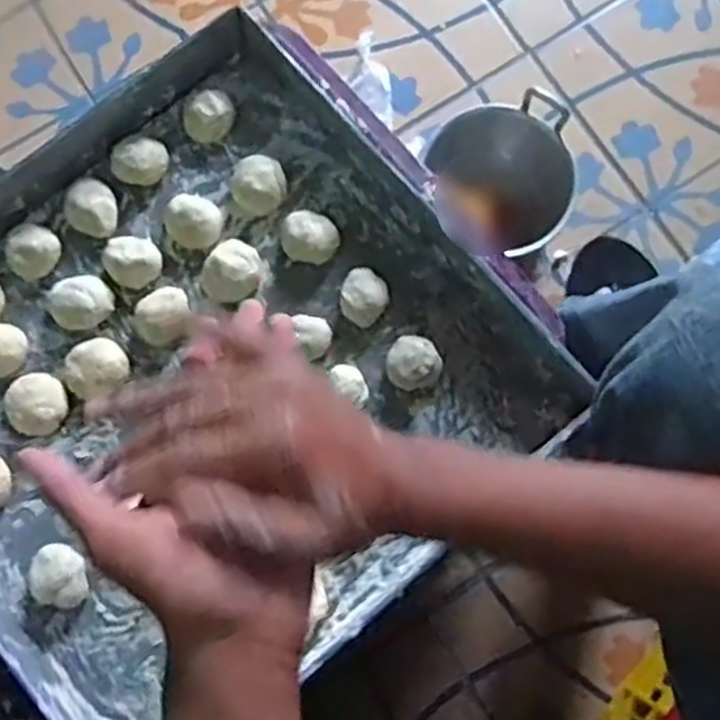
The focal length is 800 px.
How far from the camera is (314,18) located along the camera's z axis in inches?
40.16

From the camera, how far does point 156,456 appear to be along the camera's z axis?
354 millimetres

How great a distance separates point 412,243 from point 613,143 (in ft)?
1.465

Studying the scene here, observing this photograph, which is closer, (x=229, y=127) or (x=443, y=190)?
(x=229, y=127)

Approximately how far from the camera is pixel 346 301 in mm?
650

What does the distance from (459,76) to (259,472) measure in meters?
0.789

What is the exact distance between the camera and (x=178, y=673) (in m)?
0.333

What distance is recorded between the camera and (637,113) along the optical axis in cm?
98.4

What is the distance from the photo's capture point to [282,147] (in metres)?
0.694

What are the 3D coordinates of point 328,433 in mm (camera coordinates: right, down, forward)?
(-14, 33, 363)

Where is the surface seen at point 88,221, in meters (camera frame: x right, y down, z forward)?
(-0.228, -0.116, 0.677)

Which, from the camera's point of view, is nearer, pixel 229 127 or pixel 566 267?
pixel 229 127

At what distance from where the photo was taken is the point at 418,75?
0.999 meters

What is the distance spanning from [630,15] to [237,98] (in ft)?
1.927

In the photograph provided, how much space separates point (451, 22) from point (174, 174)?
0.504 meters

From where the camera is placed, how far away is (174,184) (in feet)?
2.274

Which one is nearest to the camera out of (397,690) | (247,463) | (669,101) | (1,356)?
(247,463)

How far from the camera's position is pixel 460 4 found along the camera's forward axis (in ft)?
3.357

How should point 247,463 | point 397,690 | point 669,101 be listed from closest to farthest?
point 247,463
point 397,690
point 669,101

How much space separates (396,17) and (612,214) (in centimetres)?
37.0

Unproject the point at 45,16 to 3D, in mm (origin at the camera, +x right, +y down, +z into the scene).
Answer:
(-394, -431, 1012)

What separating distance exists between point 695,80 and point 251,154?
2.053 feet
